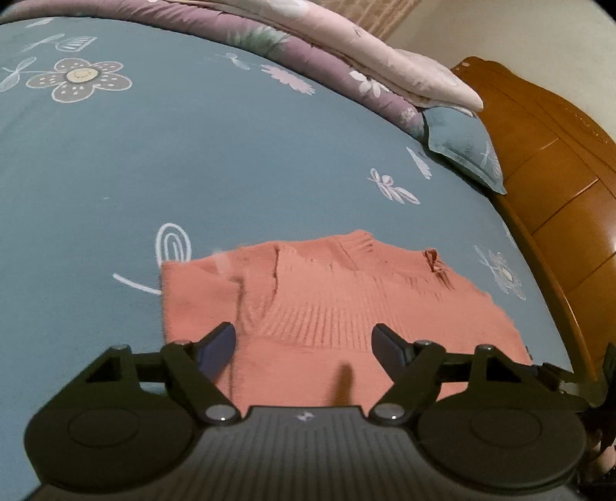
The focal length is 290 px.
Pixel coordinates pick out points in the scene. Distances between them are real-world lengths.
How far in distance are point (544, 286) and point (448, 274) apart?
0.693 m

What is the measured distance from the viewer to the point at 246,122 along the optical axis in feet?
1.176

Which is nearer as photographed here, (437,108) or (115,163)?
(115,163)

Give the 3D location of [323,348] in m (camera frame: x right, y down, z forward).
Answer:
(0.012, 0.060, 0.185)

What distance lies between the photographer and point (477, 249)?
1.767 feet

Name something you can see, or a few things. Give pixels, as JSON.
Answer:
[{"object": "wooden headboard", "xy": [558, 173]}]

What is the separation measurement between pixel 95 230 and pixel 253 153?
208 mm

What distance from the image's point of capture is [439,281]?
0.344 meters

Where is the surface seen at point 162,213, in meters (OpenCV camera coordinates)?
(-0.112, -0.036, 0.203)

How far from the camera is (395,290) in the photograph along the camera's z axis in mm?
276

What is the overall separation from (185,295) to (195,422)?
11.0 cm

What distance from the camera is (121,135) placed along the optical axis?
226 mm

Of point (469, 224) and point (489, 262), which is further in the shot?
point (469, 224)

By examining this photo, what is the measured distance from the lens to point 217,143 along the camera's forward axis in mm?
296

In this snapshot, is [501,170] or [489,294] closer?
[489,294]

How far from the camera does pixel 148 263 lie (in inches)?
6.79

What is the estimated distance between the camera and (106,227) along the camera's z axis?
169mm

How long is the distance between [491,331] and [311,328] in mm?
304
